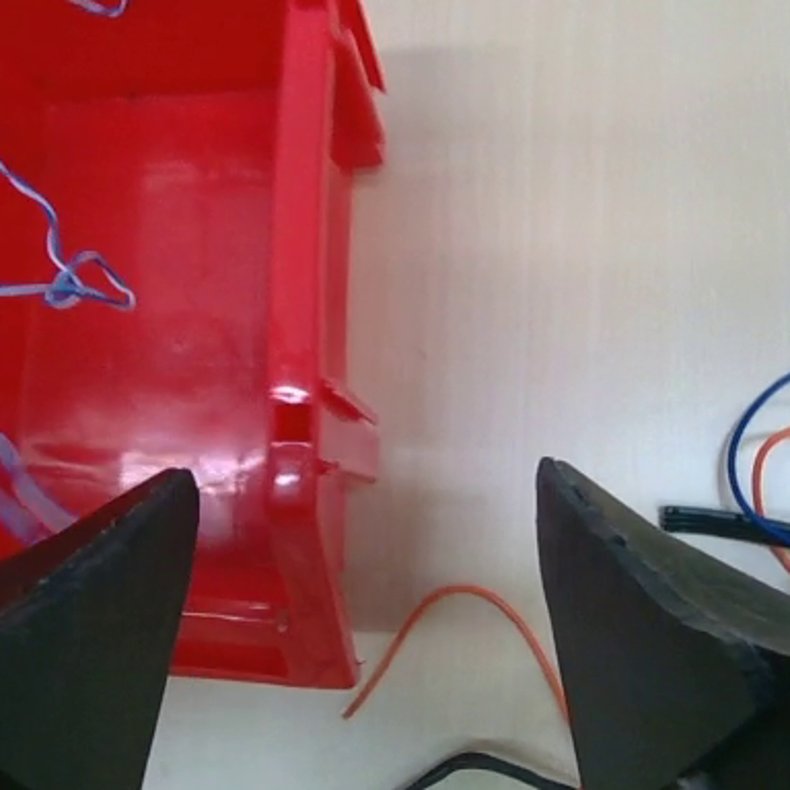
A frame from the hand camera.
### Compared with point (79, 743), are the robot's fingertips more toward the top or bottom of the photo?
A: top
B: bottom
A

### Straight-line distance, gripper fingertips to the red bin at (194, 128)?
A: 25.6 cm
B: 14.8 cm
B

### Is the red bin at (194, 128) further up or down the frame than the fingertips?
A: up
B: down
A

